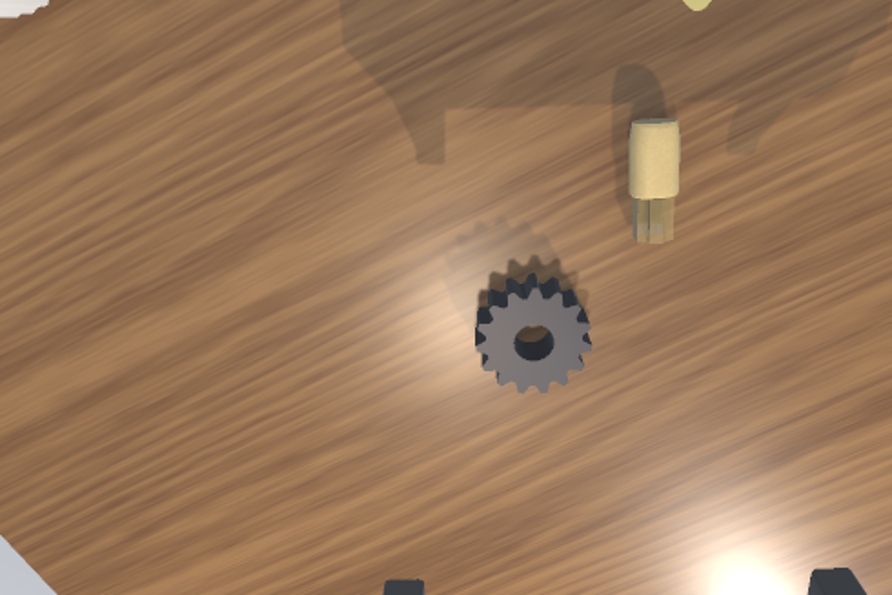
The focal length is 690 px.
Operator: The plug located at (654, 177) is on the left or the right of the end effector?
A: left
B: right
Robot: B
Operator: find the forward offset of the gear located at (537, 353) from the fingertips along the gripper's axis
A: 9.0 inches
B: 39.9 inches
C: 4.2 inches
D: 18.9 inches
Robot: C
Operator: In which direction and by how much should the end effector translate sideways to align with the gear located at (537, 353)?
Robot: 0.2 inches left
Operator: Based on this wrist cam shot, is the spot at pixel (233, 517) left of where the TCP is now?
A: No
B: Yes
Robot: B
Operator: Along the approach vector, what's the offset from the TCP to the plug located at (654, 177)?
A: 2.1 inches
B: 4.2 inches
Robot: B
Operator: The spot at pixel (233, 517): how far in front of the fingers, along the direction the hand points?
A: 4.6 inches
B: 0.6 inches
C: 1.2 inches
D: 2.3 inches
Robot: A
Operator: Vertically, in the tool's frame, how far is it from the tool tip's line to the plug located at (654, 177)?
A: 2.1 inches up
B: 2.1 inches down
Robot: A
